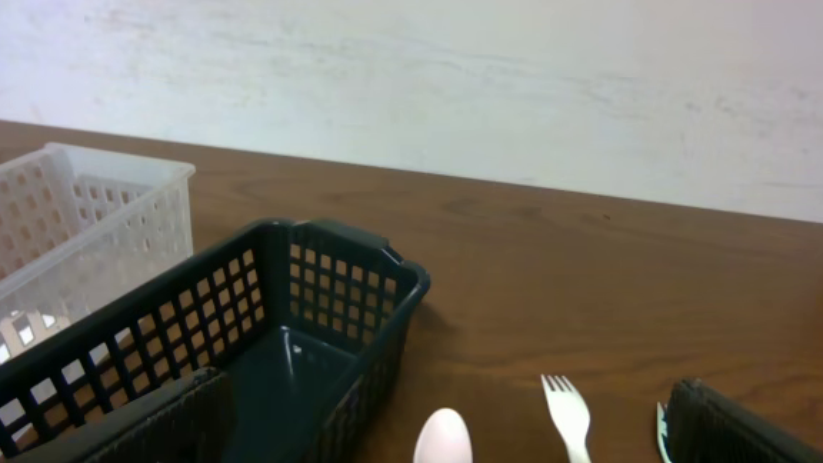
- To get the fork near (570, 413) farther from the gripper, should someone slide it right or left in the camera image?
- Right
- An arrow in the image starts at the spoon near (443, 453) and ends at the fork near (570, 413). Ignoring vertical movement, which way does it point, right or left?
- Right
